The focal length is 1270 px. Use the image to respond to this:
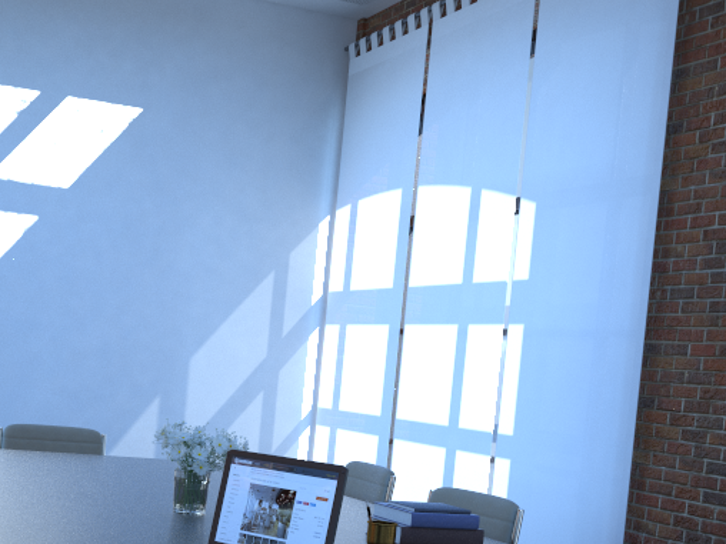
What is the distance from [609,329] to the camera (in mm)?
6417

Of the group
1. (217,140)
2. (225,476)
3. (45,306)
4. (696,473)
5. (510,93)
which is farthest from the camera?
(217,140)

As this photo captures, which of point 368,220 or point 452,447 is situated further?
point 368,220

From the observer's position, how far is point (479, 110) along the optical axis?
788cm

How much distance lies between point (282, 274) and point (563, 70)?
3.14 metres

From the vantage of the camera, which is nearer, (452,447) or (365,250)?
(452,447)

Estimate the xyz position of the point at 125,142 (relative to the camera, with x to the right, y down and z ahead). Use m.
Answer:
(-1.69, -0.92, 9.05)

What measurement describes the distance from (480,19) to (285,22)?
209 cm

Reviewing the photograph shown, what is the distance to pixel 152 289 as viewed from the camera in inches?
358

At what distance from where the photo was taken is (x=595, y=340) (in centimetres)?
651

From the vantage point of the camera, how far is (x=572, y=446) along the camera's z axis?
21.5 ft

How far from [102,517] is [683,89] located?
380 centimetres

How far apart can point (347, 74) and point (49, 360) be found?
3.14 meters

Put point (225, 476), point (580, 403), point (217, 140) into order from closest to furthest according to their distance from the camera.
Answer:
point (225, 476) → point (580, 403) → point (217, 140)

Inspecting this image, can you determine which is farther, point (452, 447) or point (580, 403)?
point (452, 447)

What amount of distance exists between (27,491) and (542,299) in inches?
139

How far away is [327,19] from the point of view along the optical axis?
9.77m

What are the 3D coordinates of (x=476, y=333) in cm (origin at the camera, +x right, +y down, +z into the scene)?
(67, 37, 756)

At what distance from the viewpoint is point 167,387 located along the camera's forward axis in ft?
29.9

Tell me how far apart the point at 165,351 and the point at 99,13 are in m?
2.41

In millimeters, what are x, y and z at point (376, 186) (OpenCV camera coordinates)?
(89, -593, 9042)

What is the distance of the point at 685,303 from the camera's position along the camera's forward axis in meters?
6.06

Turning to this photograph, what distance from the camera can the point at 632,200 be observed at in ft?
21.0
